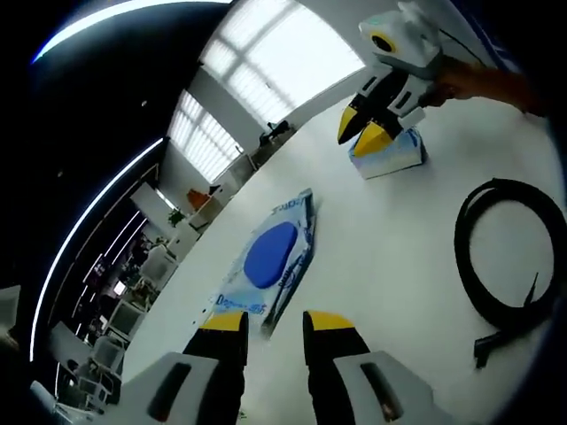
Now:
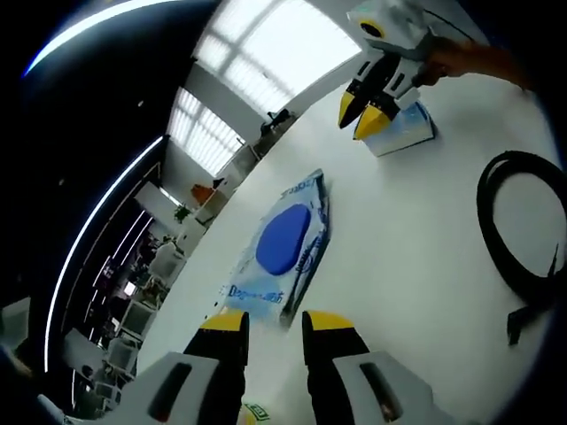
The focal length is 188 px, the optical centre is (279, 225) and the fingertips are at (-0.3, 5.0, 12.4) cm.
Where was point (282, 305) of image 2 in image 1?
[264, 317]
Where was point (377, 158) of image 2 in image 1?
[365, 181]
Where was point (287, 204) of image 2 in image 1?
[276, 220]
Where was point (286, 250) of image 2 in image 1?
[272, 265]
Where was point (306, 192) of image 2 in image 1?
[295, 210]
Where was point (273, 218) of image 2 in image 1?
[262, 233]
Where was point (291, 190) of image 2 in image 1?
[282, 207]
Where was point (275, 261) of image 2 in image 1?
[261, 275]
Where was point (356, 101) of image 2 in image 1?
[358, 117]
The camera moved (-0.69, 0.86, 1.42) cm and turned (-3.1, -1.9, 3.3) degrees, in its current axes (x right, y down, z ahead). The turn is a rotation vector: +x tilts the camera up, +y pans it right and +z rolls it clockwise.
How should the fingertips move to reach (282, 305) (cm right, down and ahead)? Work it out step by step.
In image 1: (264, 317)
Lens distortion: small
Without the rotation = (264, 317) rotated by (3.1, 1.9, -3.3) degrees = (275, 305)
Parallax in x = 275 - 282 = -7 px, too small to triangulate
Depth by eye ≈ 16.8 cm
Right of the camera ≈ 0.3 cm
Down from the camera ≈ 7.7 cm
From the fingertips = (right, down, depth) - fingertips = (0.3, 7.7, 16.8) - (-0.3, 5.0, 12.4) = (0.6, 2.7, 4.4) cm
Between the fingers? no
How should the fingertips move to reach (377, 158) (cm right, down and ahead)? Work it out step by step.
In image 1: (365, 181)
Lens distortion: too large to triangulate
Depth by eye ≈ 22.9 cm
Right of the camera ≈ 14.0 cm
Down from the camera ≈ -9.5 cm
From the fingertips = (right, down, depth) - fingertips = (14.0, -9.5, 22.9) - (-0.3, 5.0, 12.4) = (14.3, -14.5, 10.5) cm
Between the fingers? no
